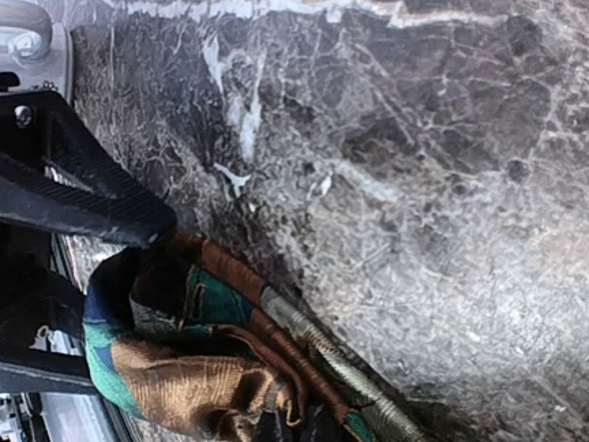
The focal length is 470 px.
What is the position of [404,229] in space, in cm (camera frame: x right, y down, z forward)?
(2.0, 0.2, 8.3)

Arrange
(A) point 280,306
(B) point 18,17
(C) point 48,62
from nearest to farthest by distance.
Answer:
(A) point 280,306, (B) point 18,17, (C) point 48,62

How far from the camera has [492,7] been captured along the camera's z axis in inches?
2.50

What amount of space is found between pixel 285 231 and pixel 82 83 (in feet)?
0.688

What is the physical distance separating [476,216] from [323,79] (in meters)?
0.044

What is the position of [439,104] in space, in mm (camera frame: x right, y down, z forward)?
(24, -19, 74)

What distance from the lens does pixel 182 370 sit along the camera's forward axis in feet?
0.315

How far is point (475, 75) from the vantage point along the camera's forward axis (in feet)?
0.223

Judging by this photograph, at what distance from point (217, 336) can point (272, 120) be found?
53 mm

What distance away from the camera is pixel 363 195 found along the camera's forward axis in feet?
0.295

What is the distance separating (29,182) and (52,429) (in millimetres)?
624

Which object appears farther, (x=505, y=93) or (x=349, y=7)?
(x=349, y=7)

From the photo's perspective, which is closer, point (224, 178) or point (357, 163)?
point (357, 163)

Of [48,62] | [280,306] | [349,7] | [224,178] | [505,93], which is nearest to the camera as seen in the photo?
[505,93]

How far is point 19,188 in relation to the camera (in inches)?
3.82

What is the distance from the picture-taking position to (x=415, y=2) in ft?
0.245

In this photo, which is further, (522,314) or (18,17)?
(18,17)

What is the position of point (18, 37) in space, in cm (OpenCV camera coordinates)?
(-16.6, -10.7, 23.1)

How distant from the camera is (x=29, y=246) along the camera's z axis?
0.522 ft

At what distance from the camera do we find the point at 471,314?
0.239ft

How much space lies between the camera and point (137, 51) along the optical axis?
18.0 centimetres

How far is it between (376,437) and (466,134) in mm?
59
